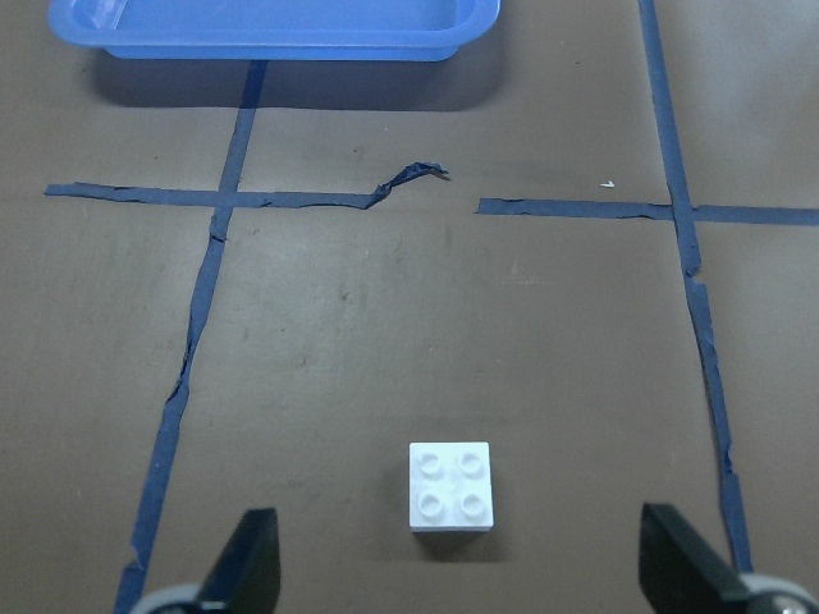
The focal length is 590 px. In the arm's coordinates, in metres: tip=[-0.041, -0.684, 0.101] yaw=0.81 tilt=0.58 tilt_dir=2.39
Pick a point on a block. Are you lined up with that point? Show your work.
Block: at (451, 476)
Spot straight below the gripper: (446, 555)
Gap right in the image ≈ 0.001 m
Gap up in the image ≈ 0.026 m
Image right, in the arm's axes = (cos(yaw), sin(yaw)) = (cos(0.81), sin(0.81)) = (0.689, 0.724)
Image up, in the arm's axes = (-sin(yaw), cos(yaw)) = (-0.724, 0.689)
Move = gap right × image right + gap up × image up = 0.001 × (0.689, 0.724) + 0.026 × (-0.724, 0.689) = (-0.018, 0.019) m
Goal = tip + move = (-0.041, -0.684) + (-0.018, 0.019) = (-0.059, -0.665) m
Length of the move = √((-0.018)² + 0.019²) = 0.026 m
Lined up (within 0.02 m)? 0.026 ≥ 0.02, so no
